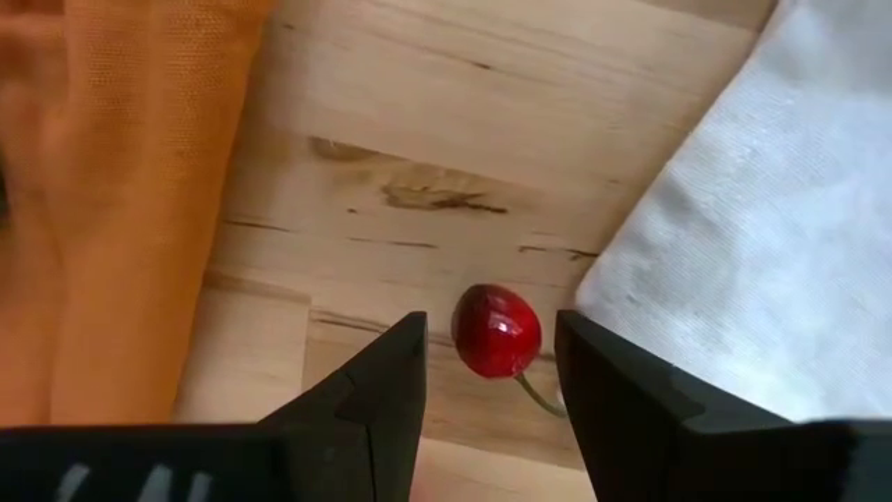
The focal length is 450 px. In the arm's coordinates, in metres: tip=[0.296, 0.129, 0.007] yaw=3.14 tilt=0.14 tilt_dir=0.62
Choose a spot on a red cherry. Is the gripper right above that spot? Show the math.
Red cherry: pixel (496, 331)
Spot straight below the gripper: (499, 319)
Offset right in the picture ≈ 0.000 m
Offset up in the picture ≈ -0.003 m
Picture right, in the arm's axes = (cos(yaw), sin(yaw)) = (cos(3.14), sin(3.14)) = (-1.000, 0.002)
Picture up, in the arm's axes = (-sin(yaw), cos(yaw)) = (-0.002, -1.000)
Move = offset right × picture right + offset up × picture up = 0.000 × (-1.000, 0.002) + (-0.003) × (-0.002, -1.000) = (0.000, 0.003) m
Goal = tip + move = (0.296, 0.129) + (0.000, 0.003) = (0.296, 0.132) m
Length of the move = √(0.000² + 0.003²) = 0.003 m
Lined up (within 0.02 m)? 0.003 < 0.02, so yes
